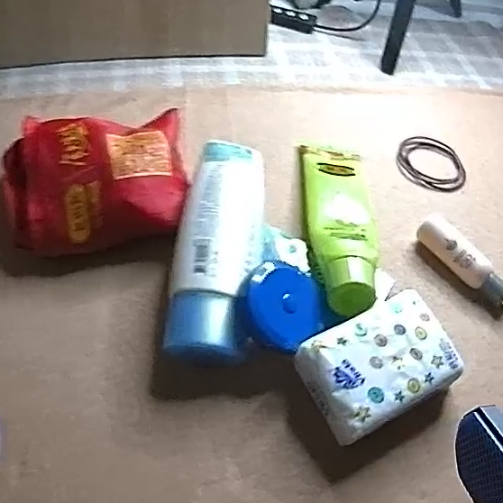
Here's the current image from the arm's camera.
In the real world, how wide is the red bag at 87,185 in inches? Reply in plain English. -> It's about 4.6 inches across.
Quick one: depth of the blue round lid at 282,299 in inches? Reply in plain English. -> The camera is 11.3 inches from the blue round lid at 282,299.
The red bag at 87,185 and the blue round lid at 282,299: distance in inches? Reply in plain English. -> Roughly 5.2 inches.
